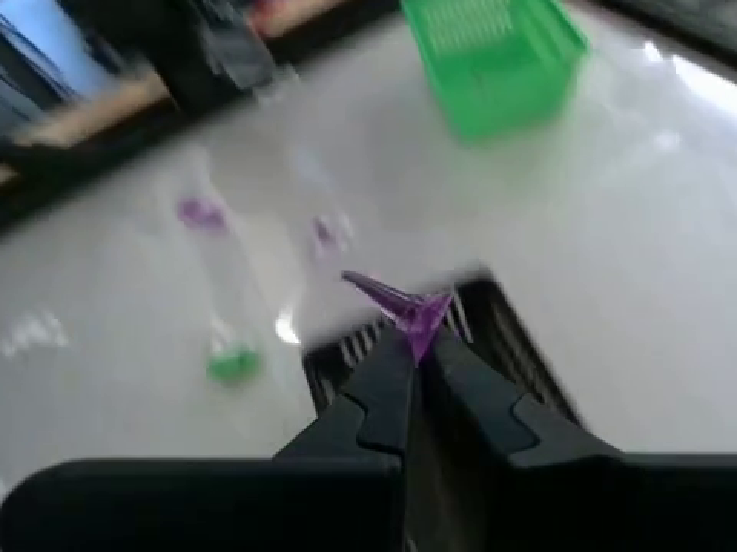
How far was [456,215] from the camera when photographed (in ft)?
1.183

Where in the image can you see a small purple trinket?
(409, 307)

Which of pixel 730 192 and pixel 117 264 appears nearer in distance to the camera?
pixel 730 192

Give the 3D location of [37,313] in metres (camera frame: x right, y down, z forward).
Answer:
(-0.277, 0.031, 0.421)

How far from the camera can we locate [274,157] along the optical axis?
45.3 cm

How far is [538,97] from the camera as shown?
373mm

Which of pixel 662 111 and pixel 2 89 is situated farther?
pixel 2 89

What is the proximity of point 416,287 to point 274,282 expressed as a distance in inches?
4.25

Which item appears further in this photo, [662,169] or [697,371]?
[662,169]

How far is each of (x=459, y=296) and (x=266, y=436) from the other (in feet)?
0.476

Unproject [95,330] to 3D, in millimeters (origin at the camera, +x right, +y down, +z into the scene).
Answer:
(-213, 43, 393)

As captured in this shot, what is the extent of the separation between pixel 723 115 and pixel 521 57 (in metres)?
0.169

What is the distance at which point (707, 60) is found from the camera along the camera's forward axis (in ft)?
1.242

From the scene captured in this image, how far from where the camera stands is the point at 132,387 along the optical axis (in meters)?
0.353

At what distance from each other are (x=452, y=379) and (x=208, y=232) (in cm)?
37.5

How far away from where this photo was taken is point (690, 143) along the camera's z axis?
0.341 m

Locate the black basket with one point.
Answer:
[505,361]

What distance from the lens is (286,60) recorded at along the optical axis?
51.4 centimetres

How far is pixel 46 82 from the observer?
1.430 meters
